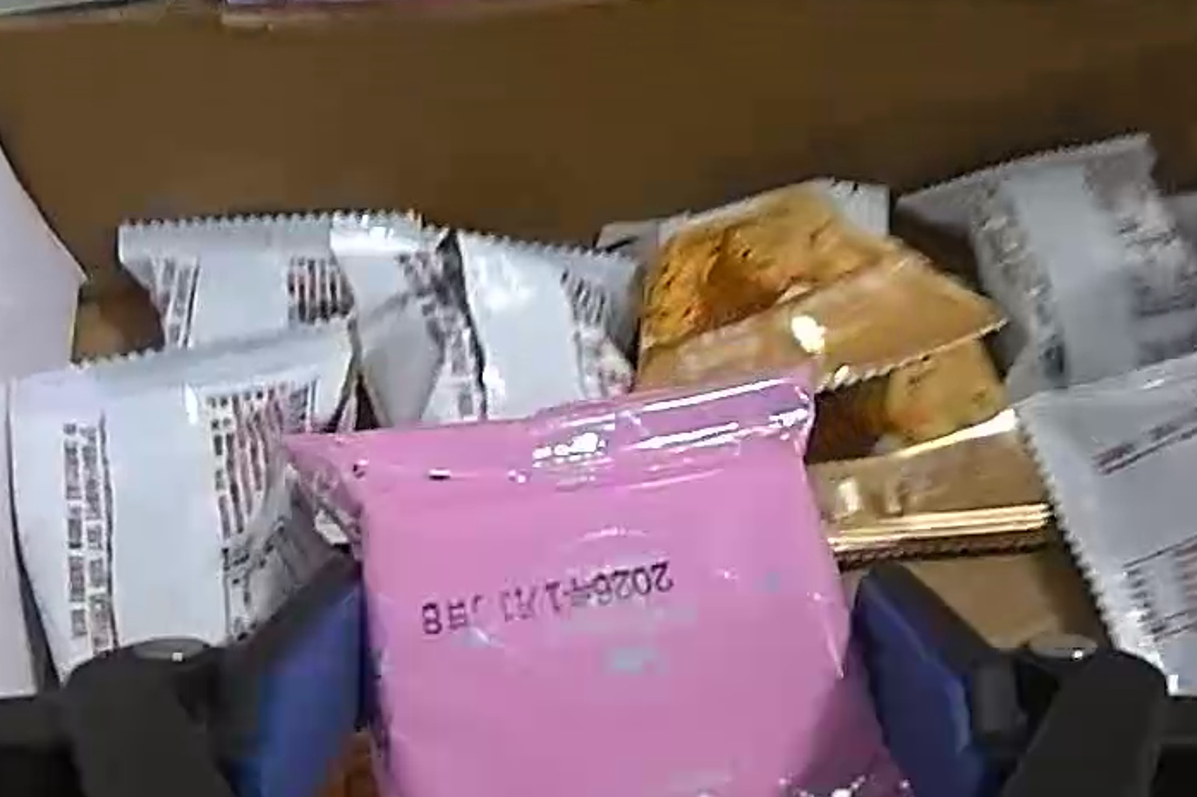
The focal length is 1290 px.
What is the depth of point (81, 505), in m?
0.187
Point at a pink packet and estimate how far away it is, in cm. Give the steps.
Location: (627, 729)
Opposite edges: (379, 744), (850, 647)
Span in pixels = √((850 - 379)² + (744 - 647)²) = 481 px
Actual span ≈ 5.3 cm
Depth = focal length × actual span / span in pixels = 1290 × 5.3 / 481 = 14.2 cm
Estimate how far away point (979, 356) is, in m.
0.238
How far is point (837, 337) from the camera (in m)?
0.213
